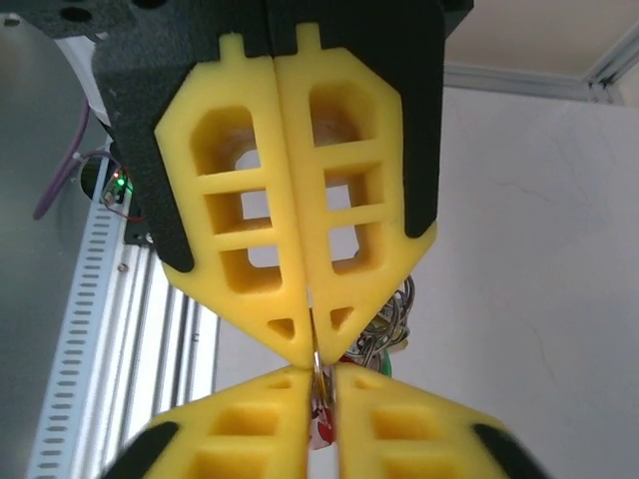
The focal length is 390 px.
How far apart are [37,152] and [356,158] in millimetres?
586

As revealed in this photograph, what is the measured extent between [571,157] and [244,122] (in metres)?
0.724

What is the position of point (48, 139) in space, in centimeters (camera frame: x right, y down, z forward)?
(-35.7, -13.3, 51.5)

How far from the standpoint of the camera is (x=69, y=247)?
0.470 meters

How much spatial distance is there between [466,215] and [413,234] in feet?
1.759

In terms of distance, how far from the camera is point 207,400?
0.072 meters

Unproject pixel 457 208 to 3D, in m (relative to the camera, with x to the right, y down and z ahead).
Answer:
(0.204, -0.046, 0.570)

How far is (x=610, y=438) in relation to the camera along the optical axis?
476 millimetres

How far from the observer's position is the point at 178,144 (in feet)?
0.200

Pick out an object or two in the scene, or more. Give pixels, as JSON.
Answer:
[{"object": "coils", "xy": [396, 317]}]

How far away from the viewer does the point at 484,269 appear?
538 mm

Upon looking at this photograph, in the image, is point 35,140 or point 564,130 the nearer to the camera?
point 35,140

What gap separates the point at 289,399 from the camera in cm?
7.2

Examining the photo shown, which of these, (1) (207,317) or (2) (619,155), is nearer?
(1) (207,317)

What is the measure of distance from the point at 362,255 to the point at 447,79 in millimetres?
730

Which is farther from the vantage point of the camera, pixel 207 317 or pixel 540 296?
pixel 540 296

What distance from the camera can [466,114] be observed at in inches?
25.19

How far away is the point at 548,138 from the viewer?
0.646 metres
